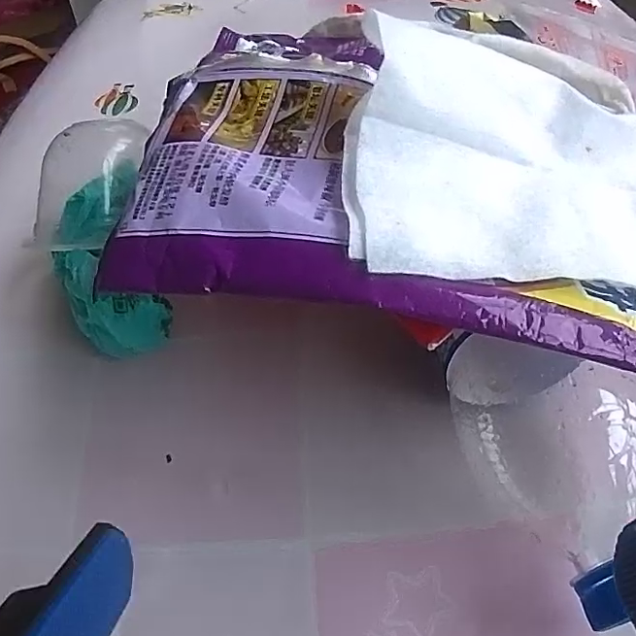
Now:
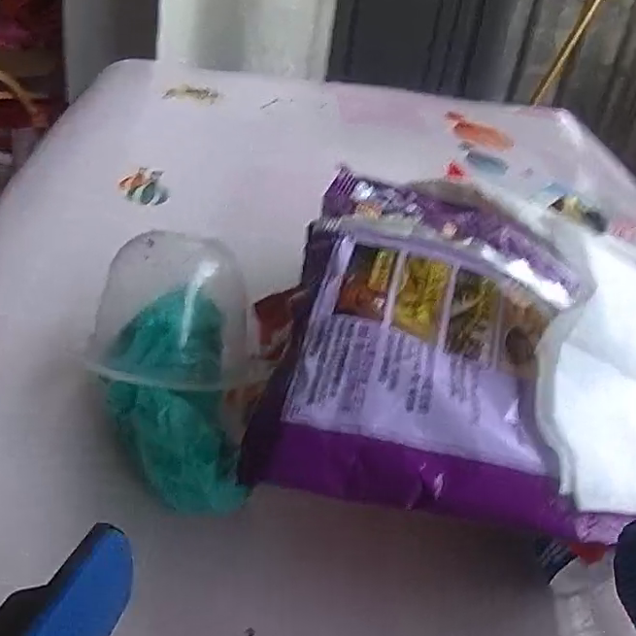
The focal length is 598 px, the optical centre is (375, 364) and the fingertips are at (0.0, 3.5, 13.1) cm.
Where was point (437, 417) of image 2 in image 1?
[236, 206]
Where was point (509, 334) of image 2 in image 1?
[332, 127]
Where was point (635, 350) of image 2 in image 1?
[475, 122]
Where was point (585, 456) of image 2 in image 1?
[380, 220]
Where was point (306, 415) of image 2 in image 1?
[131, 228]
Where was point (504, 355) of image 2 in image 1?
[323, 146]
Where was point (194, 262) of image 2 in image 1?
[109, 142]
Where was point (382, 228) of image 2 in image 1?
[228, 65]
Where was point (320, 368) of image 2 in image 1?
[145, 188]
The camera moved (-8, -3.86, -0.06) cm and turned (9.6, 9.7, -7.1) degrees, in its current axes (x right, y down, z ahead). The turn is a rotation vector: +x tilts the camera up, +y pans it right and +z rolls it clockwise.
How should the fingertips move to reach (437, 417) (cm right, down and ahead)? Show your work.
In image 1: (236, 206)
Lens distortion: small
Without the rotation = (236, 206) rotated by (-9.6, -9.7, 7.1) degrees = (146, 282)
Parallax in x = 146 - 437 = -291 px
Pixels from centre = 146 - 375 = -229 px
Depth = (focal length * move right - pixels from centre * move ahead) / parallax = (598 * (-8) - (-229) * (-0.06)) / (-291) = (-4784 - 13.74) / (-291) = -4797.74 / (-291) = 16.5 cm
Right of the camera = (x - centre x) * depth / focal length = (437 - 375) * 16.5 / 598 = 1.7 cm
Down from the camera = (y - centre y) * depth / focal length = (417 - 364) * 16.5 / 598 = 1.5 cm
Offset = (right, down, depth) - fingertips = (1.7, 1.5, 16.5) - (0.0, 3.5, 13.1) = (1.7, -2.0, 3.4) cm
Between the fingers? no
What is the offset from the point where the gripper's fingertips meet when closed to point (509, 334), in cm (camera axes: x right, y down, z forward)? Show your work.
In image 1: (332, 127)
Lens distortion: significant, but it mostly cancels in the depth
Without the rotation = (332, 127) rotated by (-9.6, -9.7, 7.1) degrees = (256, 223)
Parallax in x = 256 - 509 = -253 px
Pixels from centre = 256 - 375 = -119 px
Depth = (focal length * move right - pixels from centre * move ahead) / parallax = (598 * (-8) - (-119) * (-0.06)) / (-253) = (-4784 - 7.14) / (-253) = -4791.14 / (-253) = 18.9 cm
Right of the camera = (x - centre x) * depth / focal length = (509 - 375) * 18.9 / 598 = 4.2 cm
Down from the camera = (y - centre y) * depth / focal length = (334 - 364) * 18.9 / 598 = -0.9 cm
Offset = (right, down, depth) - fingertips = (4.2, -0.9, 18.9) - (0.0, 3.5, 13.1) = (4.2, -4.4, 5.8) cm
Between the fingers? no
